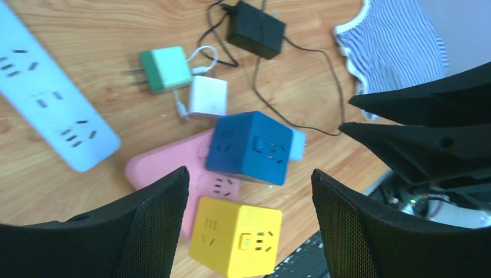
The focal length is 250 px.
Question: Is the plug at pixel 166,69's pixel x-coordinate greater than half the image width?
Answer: No.

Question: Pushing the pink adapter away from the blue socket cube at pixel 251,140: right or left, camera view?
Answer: Left.

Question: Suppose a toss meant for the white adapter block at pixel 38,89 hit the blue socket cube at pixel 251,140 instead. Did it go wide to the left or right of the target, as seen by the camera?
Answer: Right.

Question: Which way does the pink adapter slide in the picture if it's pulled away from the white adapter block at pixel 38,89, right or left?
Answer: Right.

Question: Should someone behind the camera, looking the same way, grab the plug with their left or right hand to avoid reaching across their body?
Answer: Left.

